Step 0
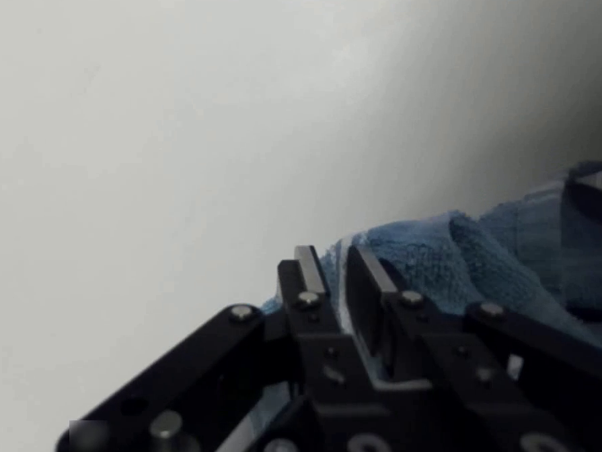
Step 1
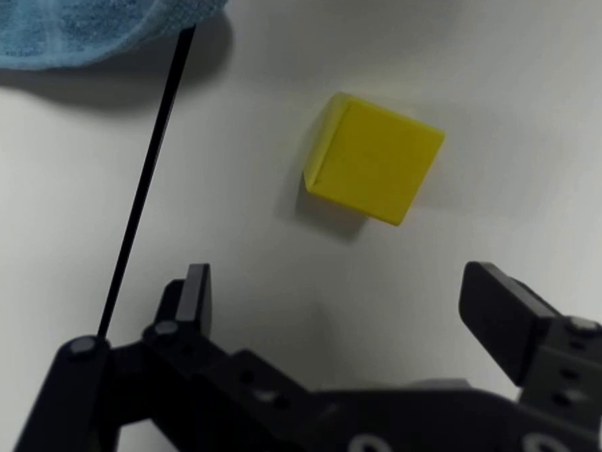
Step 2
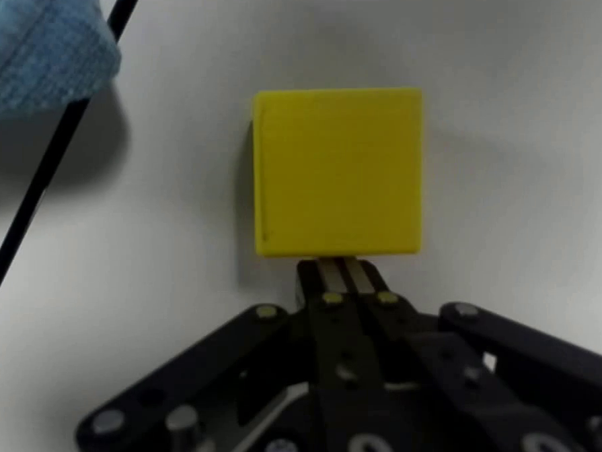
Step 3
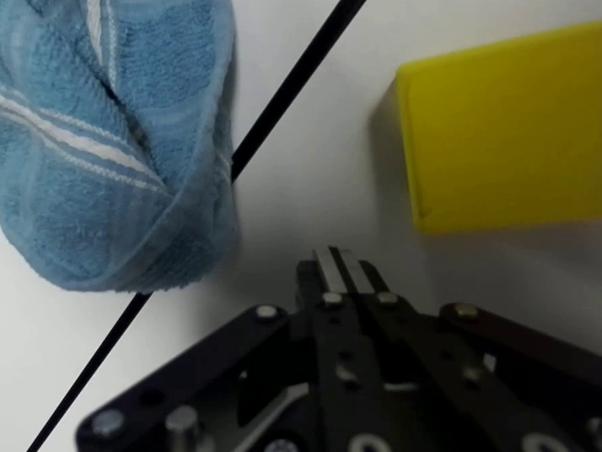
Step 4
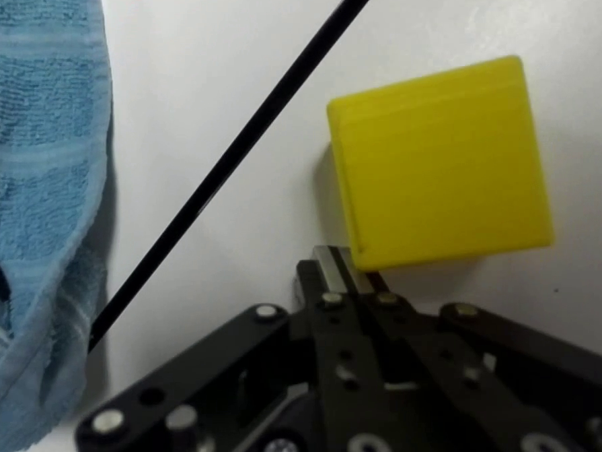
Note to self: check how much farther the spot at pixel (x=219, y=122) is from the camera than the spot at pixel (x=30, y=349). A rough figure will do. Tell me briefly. It's 2 inches deeper.
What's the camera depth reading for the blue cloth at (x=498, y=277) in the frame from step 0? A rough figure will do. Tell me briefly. 7 inches, roughly.
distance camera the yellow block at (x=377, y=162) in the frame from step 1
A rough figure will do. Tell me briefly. I'd estimate 9 inches.
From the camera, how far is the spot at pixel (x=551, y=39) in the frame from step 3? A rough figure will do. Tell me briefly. It's roughly 5 inches from the lens.
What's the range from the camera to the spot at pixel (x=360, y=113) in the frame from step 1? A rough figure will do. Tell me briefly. That's 8 inches.
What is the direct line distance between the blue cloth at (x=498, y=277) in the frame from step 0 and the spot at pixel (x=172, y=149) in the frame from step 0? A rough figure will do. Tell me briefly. About 6 inches.
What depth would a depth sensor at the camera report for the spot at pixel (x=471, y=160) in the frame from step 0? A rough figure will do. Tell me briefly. About 8 inches.
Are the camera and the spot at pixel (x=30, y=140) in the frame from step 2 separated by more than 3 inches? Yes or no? Yes.
